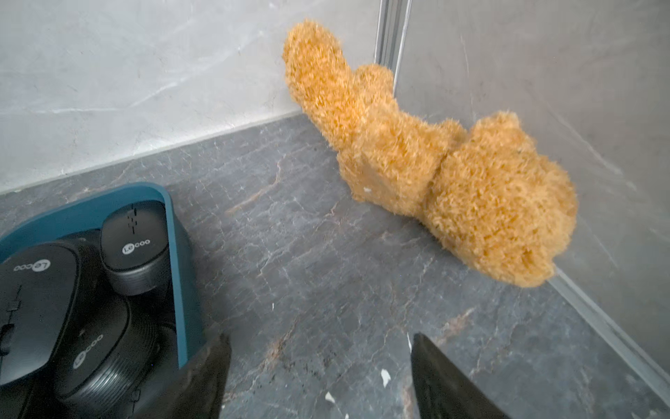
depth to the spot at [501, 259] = 6.7 in
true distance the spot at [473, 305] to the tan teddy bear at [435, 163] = 5.3 in
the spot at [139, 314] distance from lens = 7.3 in
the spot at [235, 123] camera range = 16.9 in
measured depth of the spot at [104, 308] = 7.4 in
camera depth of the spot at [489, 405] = 2.4 in
